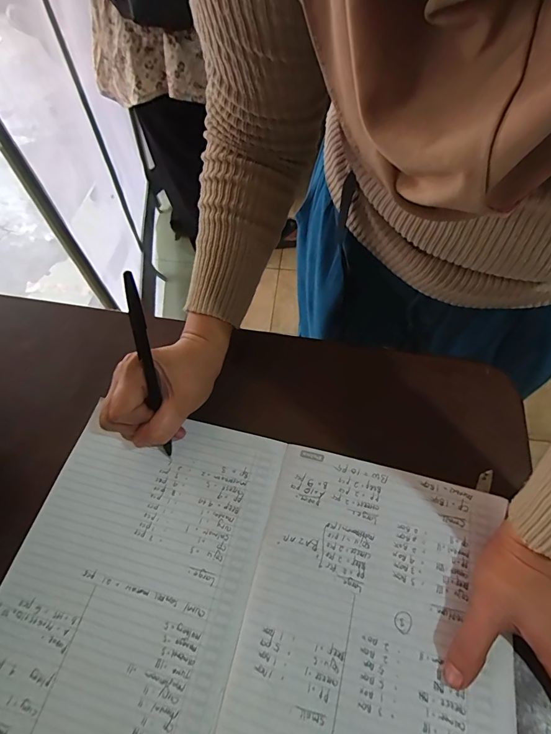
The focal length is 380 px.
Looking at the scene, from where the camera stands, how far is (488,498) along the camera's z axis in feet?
0.98

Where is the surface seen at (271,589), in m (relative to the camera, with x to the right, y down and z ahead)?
(-0.003, 0.159, 0.271)

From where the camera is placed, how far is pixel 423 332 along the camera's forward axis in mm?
475

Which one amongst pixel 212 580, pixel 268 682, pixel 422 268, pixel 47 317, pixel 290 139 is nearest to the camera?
pixel 268 682

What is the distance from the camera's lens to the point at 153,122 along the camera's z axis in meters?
1.03

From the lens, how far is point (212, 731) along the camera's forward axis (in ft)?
0.77

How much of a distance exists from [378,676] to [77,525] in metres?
0.24

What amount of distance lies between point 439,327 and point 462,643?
0.33m

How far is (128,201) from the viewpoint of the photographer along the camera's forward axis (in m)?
1.23

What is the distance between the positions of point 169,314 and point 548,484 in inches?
51.72

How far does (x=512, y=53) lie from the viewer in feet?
0.44

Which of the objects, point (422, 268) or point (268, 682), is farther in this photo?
point (422, 268)

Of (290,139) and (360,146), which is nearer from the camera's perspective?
(360,146)

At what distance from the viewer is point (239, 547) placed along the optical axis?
0.938 feet

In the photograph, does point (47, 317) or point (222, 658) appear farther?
point (47, 317)

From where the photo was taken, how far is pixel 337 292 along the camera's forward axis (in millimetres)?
485

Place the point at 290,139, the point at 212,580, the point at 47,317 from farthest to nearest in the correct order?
the point at 47,317
the point at 290,139
the point at 212,580

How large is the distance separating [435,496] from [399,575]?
0.07 metres

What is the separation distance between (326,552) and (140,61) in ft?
3.27

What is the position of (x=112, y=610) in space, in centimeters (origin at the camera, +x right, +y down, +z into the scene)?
(-11.5, 17.2, 26.8)

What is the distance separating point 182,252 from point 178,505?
1388 mm

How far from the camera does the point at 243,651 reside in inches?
9.95

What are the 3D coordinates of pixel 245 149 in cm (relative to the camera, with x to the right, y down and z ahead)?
(-2.5, -17.8, 31.1)
